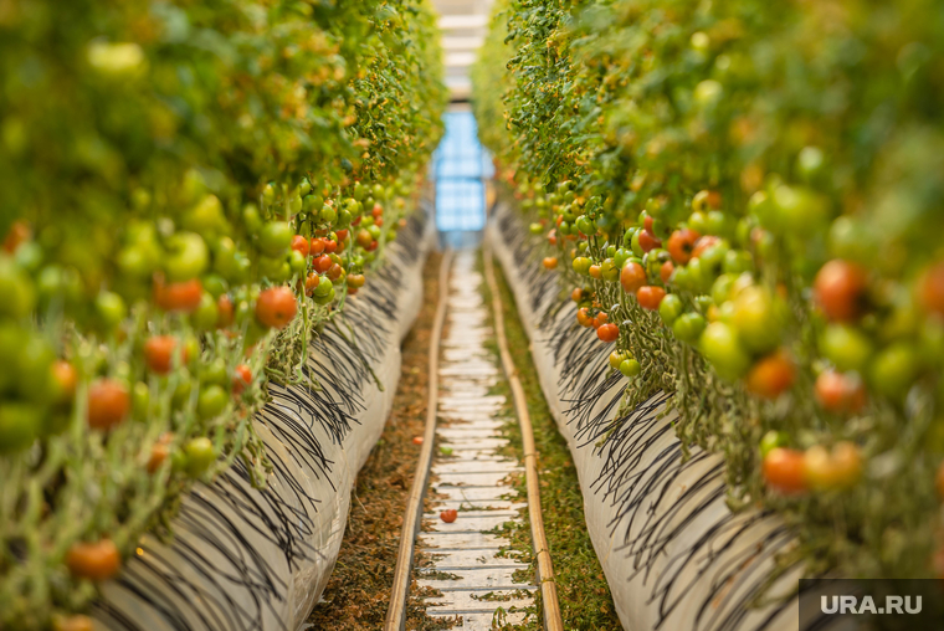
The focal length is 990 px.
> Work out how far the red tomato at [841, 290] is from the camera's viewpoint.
It's 0.927 m away.
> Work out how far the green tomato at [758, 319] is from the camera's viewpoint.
It's 1.041 m away.
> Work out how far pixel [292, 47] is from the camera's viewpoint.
It's 1.194 m away.
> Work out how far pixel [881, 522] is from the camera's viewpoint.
It's 1.027 m away.
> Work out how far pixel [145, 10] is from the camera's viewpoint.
It's 0.968 m away.
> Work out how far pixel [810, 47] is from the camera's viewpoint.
It's 0.920 m away.
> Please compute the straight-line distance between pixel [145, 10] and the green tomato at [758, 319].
Looks like 0.695 m.
